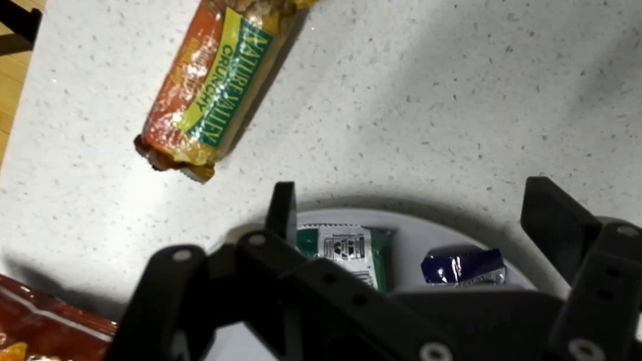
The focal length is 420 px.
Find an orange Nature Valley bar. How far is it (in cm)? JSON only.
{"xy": [217, 72], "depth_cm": 20.2}
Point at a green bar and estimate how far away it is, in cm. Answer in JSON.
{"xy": [352, 245], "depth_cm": 24.7}
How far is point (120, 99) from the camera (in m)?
0.24
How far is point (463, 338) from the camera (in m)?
0.08
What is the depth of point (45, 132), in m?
0.25
